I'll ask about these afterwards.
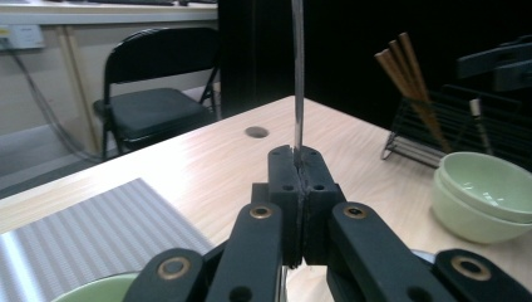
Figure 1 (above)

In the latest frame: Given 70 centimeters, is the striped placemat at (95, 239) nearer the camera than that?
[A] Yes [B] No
A
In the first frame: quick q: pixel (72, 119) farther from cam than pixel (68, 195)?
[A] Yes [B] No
A
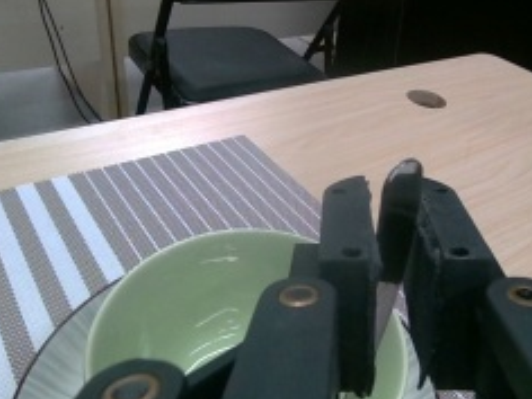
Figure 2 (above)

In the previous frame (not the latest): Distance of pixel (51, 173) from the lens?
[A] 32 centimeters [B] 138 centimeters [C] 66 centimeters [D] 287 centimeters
B
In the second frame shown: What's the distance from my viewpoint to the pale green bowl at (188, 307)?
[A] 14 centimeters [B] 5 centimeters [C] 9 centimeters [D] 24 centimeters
D
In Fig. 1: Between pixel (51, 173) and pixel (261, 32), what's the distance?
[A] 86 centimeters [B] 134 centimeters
B
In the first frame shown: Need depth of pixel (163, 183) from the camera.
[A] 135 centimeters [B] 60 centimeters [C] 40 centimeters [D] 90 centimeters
C
